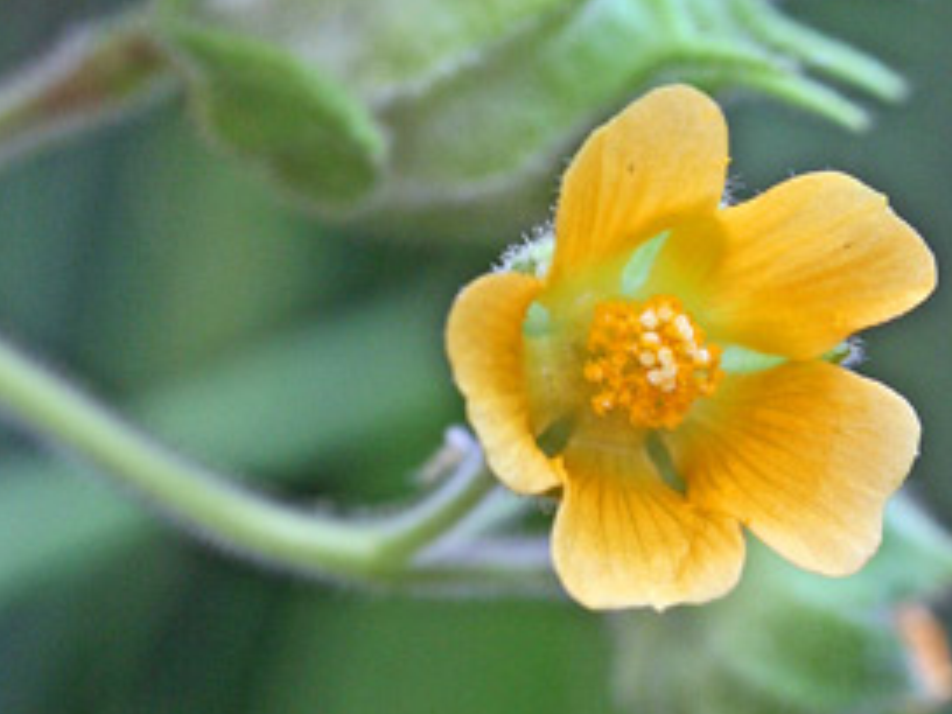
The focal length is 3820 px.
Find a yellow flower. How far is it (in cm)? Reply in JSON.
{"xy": [691, 365], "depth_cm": 11.6}
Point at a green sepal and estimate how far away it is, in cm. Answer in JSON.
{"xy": [799, 649], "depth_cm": 13.5}
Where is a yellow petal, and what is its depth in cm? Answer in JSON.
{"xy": [803, 264], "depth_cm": 11.4}
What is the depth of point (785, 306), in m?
0.115
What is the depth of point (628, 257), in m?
0.116
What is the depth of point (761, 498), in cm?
11.3
